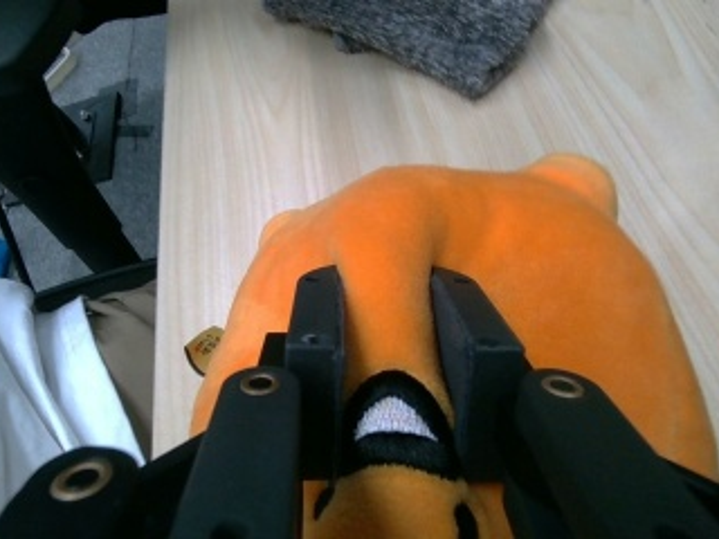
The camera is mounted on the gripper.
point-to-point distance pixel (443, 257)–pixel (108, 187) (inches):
50
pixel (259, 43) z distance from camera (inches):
12
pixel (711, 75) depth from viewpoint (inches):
9
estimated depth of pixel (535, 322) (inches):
4
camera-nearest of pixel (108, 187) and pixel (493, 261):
pixel (493, 261)
